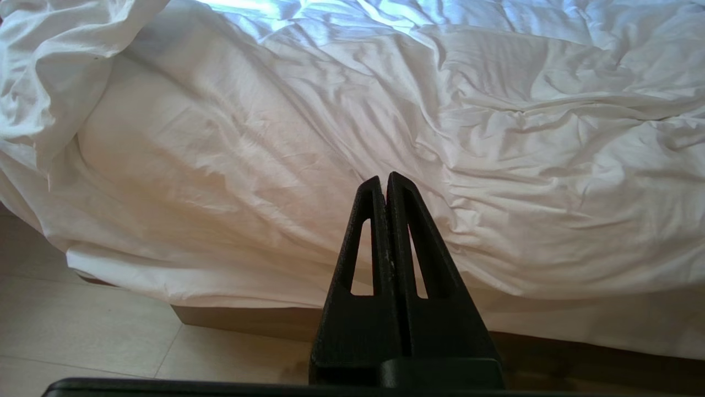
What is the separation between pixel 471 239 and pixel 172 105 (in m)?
0.381

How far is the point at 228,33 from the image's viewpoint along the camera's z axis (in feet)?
1.614

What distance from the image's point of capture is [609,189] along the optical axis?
0.362 meters

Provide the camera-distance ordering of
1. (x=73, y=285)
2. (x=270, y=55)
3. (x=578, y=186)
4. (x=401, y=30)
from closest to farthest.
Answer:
(x=578, y=186) → (x=270, y=55) → (x=401, y=30) → (x=73, y=285)

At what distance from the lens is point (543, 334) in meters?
0.521

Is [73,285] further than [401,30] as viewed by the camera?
Yes

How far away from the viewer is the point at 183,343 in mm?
837

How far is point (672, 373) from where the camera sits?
0.710 meters

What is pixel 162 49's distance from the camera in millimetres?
475

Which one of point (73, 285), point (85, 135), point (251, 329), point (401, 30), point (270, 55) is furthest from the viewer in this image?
point (73, 285)

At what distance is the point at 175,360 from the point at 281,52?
2.300 feet

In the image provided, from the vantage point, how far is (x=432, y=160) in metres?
0.415

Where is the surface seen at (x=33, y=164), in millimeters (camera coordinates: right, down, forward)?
(-374, -49, 425)

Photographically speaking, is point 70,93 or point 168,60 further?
point 168,60

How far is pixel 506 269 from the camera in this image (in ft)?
1.259

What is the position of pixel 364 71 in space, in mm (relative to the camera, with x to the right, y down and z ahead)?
(18, -188, 507)

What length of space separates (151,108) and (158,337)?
63.4cm

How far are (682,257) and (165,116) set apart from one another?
0.587m

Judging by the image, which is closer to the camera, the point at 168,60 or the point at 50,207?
the point at 168,60

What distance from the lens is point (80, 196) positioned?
0.468 meters

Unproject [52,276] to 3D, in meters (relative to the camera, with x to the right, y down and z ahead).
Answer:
(-0.801, 0.190, 0.969)

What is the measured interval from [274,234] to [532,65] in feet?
1.524

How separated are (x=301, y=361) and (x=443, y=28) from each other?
73.7cm
